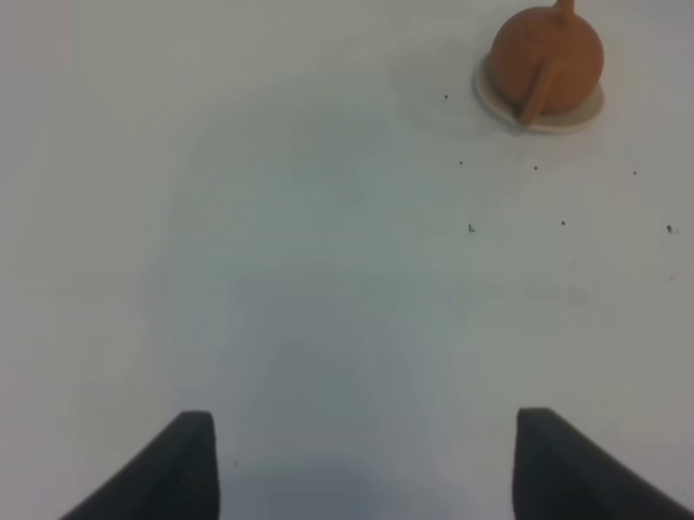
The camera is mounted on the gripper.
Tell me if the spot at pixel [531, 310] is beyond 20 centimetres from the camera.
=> yes
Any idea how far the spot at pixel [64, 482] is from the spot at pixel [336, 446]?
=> 14.8 centimetres
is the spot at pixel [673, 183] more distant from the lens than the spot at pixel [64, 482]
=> yes
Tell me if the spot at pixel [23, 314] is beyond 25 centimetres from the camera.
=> yes
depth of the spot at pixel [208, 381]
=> 39.5 centimetres
